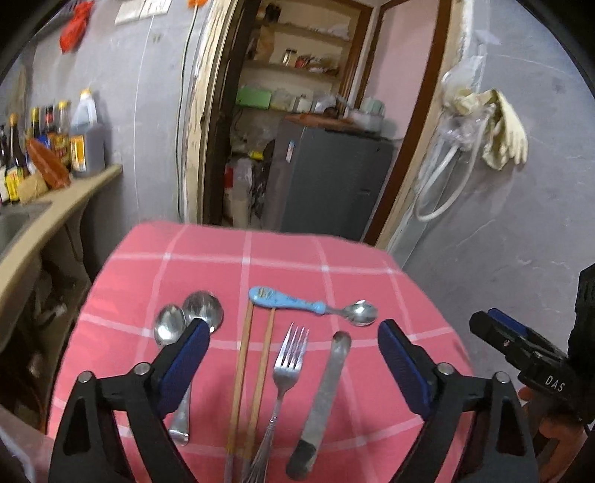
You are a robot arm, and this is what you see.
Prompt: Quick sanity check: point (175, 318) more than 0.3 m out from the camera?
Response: No

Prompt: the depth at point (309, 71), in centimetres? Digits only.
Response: 134.5

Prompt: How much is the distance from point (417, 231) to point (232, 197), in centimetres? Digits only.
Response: 117.6

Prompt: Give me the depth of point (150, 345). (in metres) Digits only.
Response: 0.181

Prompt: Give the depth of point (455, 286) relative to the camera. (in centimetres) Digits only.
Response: 61.6

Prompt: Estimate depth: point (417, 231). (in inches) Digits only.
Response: 30.6

